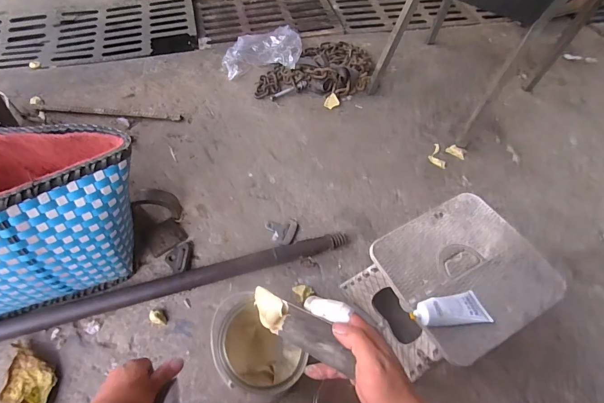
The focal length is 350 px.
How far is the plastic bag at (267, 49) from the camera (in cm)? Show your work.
Edge pixels: (221, 62), (302, 46)
Actual span ≈ 30.8 cm
Span in the image = √((302 − 221)² + (62 − 46)²) = 83 px
Depth = focal length × actual span ÷ span in the image = 350 × 30.8 ÷ 83 = 129.9 cm
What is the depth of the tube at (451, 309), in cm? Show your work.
Edge pixels: (409, 313), (483, 307)
Actual span ≈ 12.0 cm
Span in the image = √((483 − 409)² + (313 − 307)²) = 74 px
Depth = focal length × actual span ÷ span in the image = 350 × 12.0 ÷ 74 = 56.8 cm
